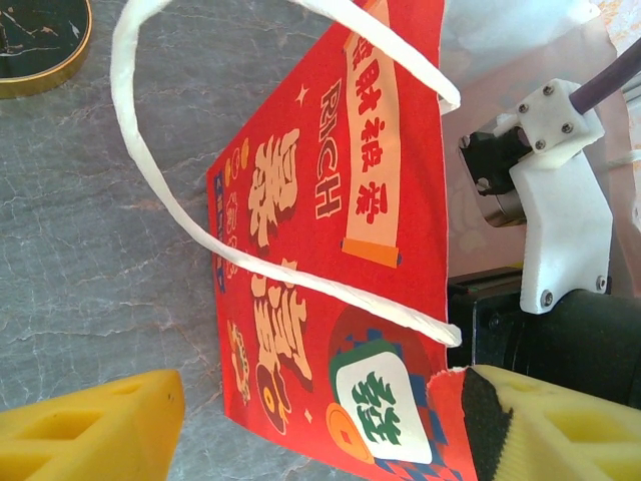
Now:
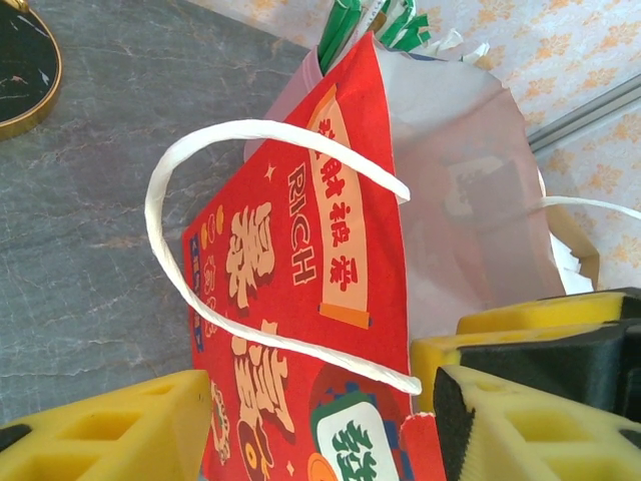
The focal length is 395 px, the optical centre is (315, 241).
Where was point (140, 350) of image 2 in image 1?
[170, 314]
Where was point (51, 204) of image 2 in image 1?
[82, 163]
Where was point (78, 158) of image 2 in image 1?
[108, 117]
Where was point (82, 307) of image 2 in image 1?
[113, 268]
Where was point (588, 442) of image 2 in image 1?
on the gripper
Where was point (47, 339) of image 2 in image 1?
[79, 298]
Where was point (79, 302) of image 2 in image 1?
[110, 263]
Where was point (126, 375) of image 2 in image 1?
[157, 338]
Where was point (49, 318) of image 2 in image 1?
[81, 277]
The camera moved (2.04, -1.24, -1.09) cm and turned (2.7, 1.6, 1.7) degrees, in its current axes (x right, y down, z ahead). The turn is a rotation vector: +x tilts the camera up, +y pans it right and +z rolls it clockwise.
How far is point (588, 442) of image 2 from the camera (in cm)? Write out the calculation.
Match in image 1: it moves with the camera, so can't triangulate
Depth ≈ 6.0 cm
